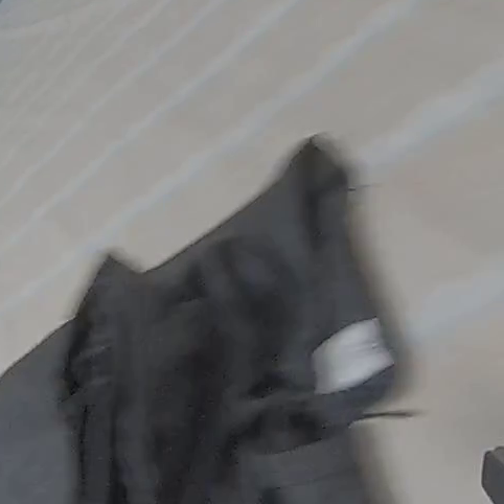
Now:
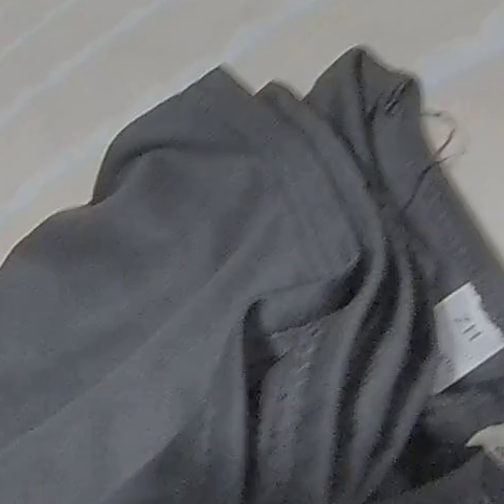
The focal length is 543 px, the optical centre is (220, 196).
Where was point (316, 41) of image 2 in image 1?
[301, 124]
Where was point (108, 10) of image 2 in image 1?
[169, 80]
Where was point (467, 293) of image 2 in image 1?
[373, 324]
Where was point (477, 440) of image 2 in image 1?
[356, 422]
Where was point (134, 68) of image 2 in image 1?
[185, 134]
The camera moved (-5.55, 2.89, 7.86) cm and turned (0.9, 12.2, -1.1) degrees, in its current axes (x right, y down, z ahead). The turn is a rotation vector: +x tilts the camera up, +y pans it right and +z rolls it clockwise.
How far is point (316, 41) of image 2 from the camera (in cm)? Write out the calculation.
Same point in image 1: (301, 124)
Lens distortion: small
Corrected for the turn = (301, 124) rotated by (-0.9, -12.2, 1.1) degrees = (186, 134)
Disparity in x = 186 − 316 = -130 px
Pixels from centre = 186 − 220 = -34 px
Depth = (focal length × move right − pixels from centre × move ahead) ÷ disparity = (543 × (-5.55) − (-34) × 7.86) ÷ (-130) = (-3013.65 − (-267.24)) ÷ (-130) = -2746.41 ÷ (-130) = 21.1 cm
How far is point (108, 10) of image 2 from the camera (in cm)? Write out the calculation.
Same point in image 1: (169, 80)
Lens distortion: too large to triangulate
Depth by eye ≈ 32.3 cm
